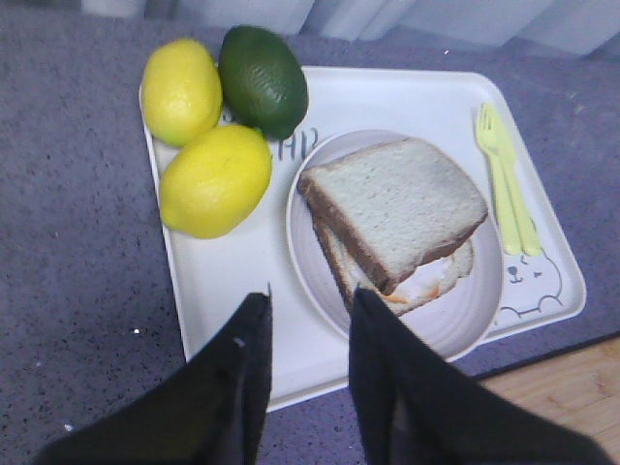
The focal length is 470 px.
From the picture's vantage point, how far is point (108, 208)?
320mm

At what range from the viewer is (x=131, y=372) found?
289mm

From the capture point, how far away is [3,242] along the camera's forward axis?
289 mm

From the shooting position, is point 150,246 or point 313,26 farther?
point 313,26

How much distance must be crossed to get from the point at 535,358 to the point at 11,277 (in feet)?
1.30

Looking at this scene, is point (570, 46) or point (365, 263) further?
point (570, 46)

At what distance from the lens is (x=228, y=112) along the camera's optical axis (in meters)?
0.36

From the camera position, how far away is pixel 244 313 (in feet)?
0.34

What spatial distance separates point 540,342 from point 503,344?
41 mm

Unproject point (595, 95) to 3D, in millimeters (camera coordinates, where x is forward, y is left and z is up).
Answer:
(615, -365, 148)

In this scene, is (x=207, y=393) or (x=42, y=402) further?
(x=42, y=402)

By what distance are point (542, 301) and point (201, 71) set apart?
35.7 cm

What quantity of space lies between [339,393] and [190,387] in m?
0.28

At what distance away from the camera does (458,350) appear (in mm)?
358

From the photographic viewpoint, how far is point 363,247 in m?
0.32

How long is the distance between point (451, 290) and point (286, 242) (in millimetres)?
146

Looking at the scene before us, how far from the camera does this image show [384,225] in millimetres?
337

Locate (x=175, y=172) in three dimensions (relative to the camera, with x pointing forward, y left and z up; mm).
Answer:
(291, 82, 23)

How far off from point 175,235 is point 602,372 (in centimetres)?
37.5

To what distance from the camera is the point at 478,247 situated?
0.41 meters

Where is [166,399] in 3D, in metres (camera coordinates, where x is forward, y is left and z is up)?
(0.070, 0.021, -0.028)

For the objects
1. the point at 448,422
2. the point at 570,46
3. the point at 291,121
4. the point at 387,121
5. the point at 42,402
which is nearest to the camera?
the point at 448,422

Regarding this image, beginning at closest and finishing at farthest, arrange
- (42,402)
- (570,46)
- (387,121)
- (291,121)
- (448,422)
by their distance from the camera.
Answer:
(448,422) → (42,402) → (291,121) → (387,121) → (570,46)
